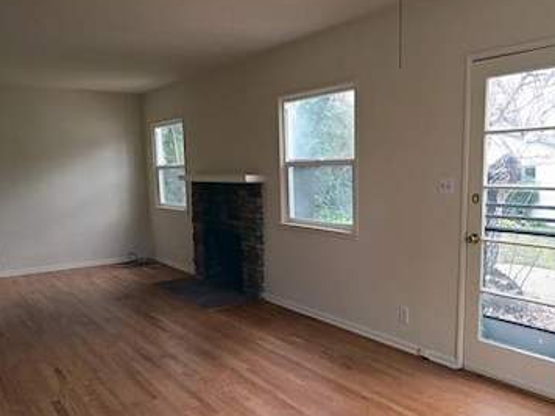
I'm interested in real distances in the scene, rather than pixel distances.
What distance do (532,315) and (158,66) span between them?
447cm

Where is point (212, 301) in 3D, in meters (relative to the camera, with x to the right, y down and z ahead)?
(-0.65, 0.99, 5.11)

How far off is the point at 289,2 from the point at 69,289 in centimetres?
429

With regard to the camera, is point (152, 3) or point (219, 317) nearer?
point (152, 3)

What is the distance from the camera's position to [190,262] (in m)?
6.58

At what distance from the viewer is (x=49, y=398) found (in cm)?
308

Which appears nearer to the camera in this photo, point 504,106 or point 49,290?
point 504,106

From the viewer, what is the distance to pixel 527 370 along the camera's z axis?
2.65 metres

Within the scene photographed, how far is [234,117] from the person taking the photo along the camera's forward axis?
212 inches

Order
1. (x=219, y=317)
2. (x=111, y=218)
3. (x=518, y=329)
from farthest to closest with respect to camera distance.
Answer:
(x=111, y=218) > (x=219, y=317) > (x=518, y=329)

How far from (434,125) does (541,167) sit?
80 cm

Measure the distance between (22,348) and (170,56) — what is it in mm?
2913

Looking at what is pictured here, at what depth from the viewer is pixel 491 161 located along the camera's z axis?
9.13 ft

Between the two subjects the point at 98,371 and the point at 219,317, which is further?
the point at 219,317

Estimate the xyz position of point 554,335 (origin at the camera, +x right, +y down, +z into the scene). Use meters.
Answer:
(1.59, 0.73, 2.52)

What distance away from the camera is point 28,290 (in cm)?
597

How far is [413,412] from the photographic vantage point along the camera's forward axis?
2.55 m

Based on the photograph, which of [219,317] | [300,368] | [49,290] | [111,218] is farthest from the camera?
[111,218]

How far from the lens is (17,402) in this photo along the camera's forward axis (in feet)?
9.98

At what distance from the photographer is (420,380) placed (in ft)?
9.59

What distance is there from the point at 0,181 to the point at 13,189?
6.3 inches

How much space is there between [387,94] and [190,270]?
4.05 meters

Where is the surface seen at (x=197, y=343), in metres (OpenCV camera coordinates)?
(-0.62, 1.08, 3.89)
